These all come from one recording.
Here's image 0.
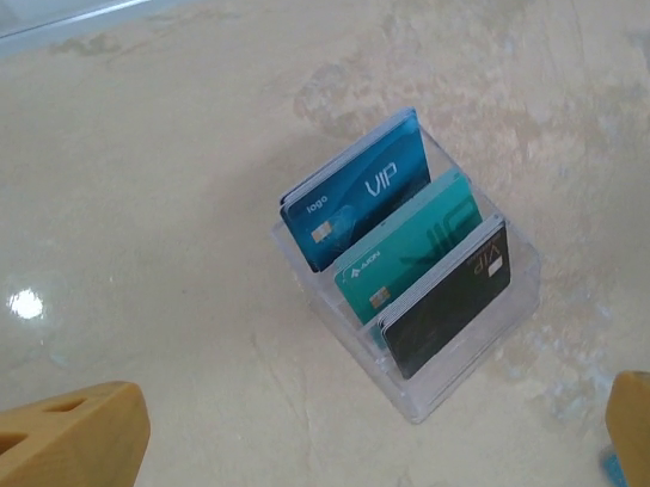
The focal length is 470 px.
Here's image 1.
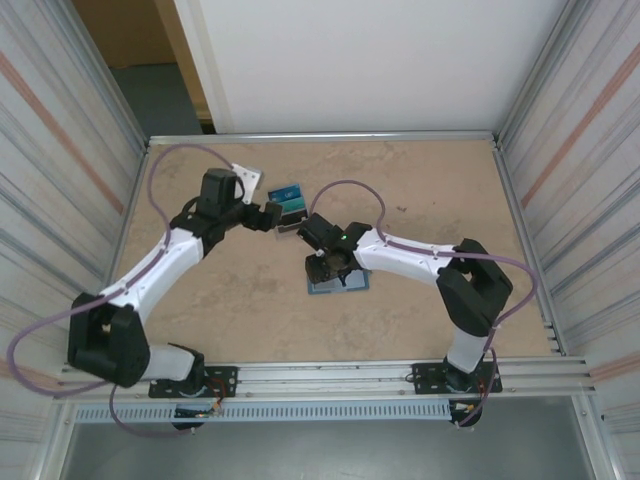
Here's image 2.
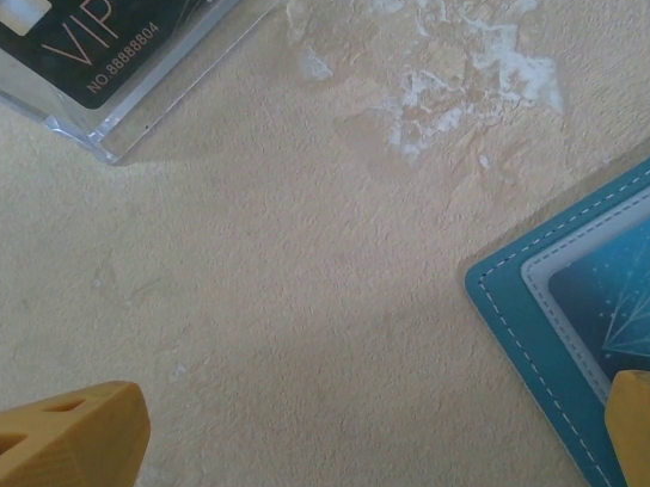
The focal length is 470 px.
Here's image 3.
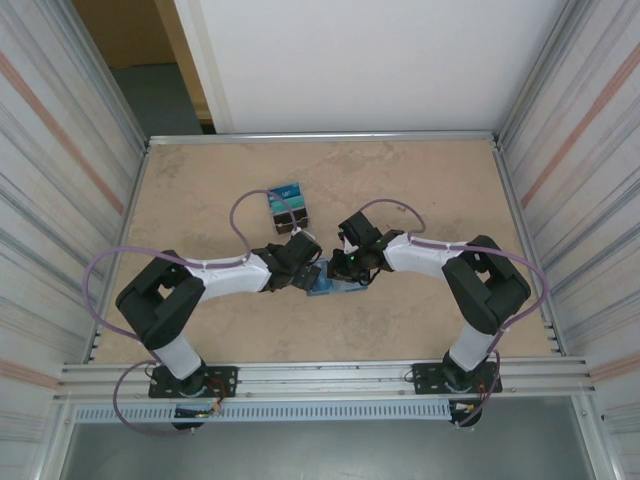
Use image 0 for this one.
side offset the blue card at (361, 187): Left by 0.5 centimetres.
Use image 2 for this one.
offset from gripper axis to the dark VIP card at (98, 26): Left by 6.7 centimetres / up by 6.7 centimetres.
